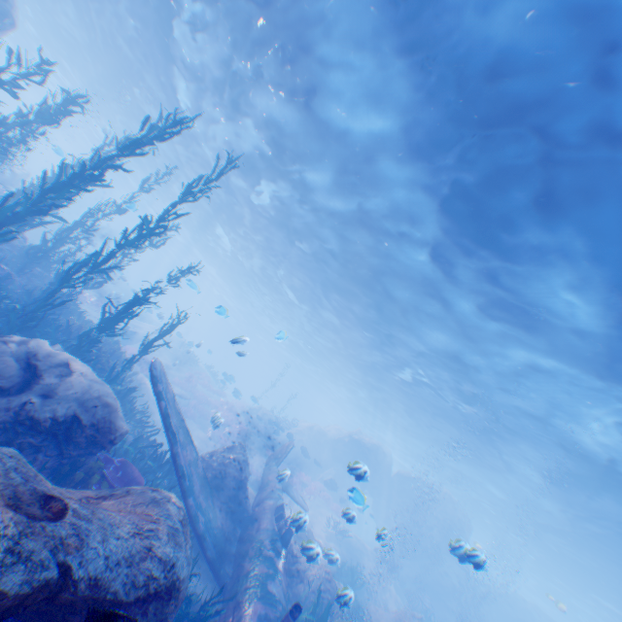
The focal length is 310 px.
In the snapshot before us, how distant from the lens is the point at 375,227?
1423 cm

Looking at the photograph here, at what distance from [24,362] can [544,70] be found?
1191 centimetres

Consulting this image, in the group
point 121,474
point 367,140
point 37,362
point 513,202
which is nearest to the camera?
point 37,362

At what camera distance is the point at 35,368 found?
5.47 metres

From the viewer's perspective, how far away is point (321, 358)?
3856cm

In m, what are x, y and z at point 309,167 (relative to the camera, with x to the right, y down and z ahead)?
(-0.07, -6.69, 14.51)

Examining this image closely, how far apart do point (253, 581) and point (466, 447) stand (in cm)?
2355

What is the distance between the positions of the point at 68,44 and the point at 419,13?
1208 inches

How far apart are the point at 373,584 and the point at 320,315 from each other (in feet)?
60.5

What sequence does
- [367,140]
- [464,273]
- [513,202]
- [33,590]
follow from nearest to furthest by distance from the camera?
[33,590] → [513,202] → [367,140] → [464,273]

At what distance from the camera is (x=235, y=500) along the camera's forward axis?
426 inches

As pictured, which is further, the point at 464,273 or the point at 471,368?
the point at 471,368

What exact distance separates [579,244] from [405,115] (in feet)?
20.5

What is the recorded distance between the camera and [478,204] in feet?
32.7

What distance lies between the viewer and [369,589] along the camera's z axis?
1709 centimetres

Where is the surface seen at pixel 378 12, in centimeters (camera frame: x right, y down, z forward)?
(177, -782, 814)

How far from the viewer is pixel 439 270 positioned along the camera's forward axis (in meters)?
13.3

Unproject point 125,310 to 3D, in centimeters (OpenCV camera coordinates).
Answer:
(-557, -1, 935)

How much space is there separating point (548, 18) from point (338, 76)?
5.87m

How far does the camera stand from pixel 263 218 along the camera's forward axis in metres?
21.8

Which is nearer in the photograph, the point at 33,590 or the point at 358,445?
the point at 33,590

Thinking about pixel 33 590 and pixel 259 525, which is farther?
pixel 259 525

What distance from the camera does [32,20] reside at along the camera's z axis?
86.4 ft
